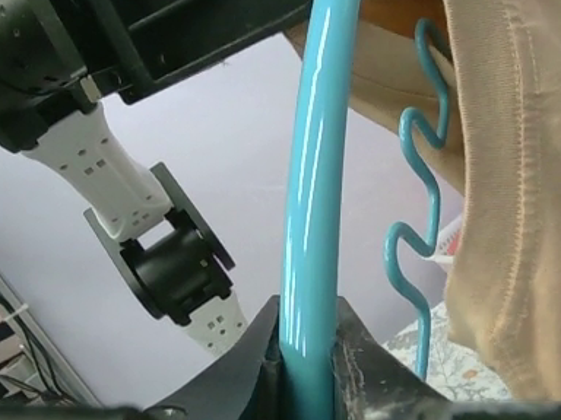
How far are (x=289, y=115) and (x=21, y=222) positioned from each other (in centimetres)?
44.4

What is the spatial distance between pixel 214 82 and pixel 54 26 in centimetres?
71.7

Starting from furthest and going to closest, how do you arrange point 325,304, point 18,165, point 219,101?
point 219,101
point 18,165
point 325,304

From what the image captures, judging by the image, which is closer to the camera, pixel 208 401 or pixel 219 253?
pixel 208 401

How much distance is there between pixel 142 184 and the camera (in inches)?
19.44

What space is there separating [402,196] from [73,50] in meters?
0.857

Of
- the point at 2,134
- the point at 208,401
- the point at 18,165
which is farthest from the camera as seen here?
the point at 18,165

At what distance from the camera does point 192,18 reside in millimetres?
215

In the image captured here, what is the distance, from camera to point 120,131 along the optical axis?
2.922 feet

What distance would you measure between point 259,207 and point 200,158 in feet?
0.411

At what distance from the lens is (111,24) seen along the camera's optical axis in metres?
0.215

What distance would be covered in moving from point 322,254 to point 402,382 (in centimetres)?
2.9

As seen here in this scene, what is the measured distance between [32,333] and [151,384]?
0.659ft

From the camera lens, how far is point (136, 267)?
1.725 feet

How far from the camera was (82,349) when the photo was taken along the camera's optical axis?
90.1 cm

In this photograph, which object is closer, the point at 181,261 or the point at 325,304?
the point at 325,304

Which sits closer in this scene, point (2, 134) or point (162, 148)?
point (2, 134)

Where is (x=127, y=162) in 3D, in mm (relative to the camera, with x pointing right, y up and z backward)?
(-121, 37, -462)

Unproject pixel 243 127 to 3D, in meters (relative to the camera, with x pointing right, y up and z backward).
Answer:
(-0.059, 0.133, -0.935)

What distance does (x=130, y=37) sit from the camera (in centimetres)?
21.4

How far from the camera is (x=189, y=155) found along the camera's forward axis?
91.9 centimetres

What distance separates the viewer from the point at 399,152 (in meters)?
1.012

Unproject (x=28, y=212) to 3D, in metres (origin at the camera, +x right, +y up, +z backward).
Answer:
(-0.371, -0.004, -0.860)
